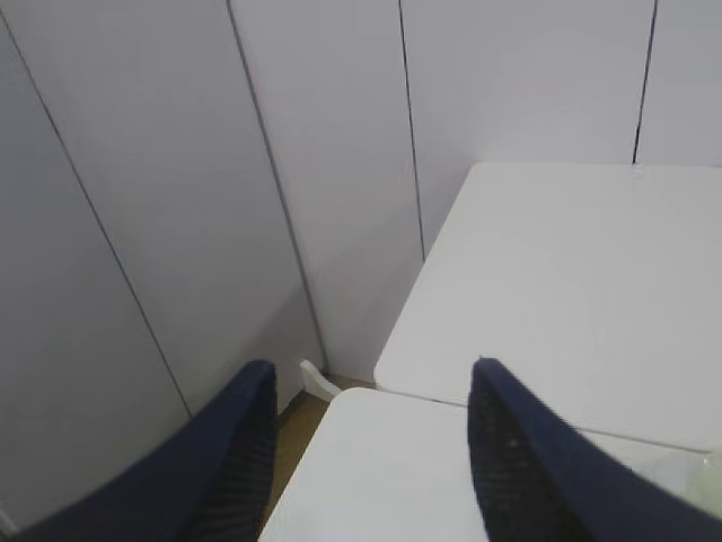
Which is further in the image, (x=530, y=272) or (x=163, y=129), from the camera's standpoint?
(x=163, y=129)

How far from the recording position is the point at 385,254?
4.208 ft

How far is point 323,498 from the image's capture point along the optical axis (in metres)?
0.523

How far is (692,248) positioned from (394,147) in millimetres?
566

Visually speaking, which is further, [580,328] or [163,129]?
[163,129]

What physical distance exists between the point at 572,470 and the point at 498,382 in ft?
0.094

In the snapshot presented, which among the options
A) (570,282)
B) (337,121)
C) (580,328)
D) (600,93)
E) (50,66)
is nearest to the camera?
(580,328)

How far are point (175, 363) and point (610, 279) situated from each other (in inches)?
32.74

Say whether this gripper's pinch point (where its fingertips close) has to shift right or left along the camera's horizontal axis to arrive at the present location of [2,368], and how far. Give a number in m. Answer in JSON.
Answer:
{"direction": "left", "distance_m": 0.525}

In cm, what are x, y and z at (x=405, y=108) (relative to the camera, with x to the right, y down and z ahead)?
(8.4, -27.4, 106.5)

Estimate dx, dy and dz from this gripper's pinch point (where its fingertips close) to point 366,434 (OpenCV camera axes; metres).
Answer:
(0.002, 0.157, 0.457)

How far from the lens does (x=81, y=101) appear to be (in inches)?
34.74

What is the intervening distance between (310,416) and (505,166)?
84.3cm

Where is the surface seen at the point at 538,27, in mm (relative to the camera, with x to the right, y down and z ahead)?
(284, -360, 898)

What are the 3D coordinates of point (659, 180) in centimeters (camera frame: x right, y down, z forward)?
(48.7, -11.8, 91.6)

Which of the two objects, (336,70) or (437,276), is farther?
(336,70)

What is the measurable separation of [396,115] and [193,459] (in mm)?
1048

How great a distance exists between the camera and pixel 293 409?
1.488m

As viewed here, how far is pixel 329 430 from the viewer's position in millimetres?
587

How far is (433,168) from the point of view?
1116mm

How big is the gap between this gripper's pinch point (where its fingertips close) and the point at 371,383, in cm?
146.5

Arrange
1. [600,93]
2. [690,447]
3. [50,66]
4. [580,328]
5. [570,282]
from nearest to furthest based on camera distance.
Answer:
1. [690,447]
2. [580,328]
3. [570,282]
4. [50,66]
5. [600,93]

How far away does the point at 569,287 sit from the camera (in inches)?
28.58

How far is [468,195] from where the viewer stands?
966 mm

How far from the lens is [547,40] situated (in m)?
0.904

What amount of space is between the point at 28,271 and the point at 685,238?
953 millimetres

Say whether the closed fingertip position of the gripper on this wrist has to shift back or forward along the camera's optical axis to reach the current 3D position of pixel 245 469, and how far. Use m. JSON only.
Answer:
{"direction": "back", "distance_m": 0.026}
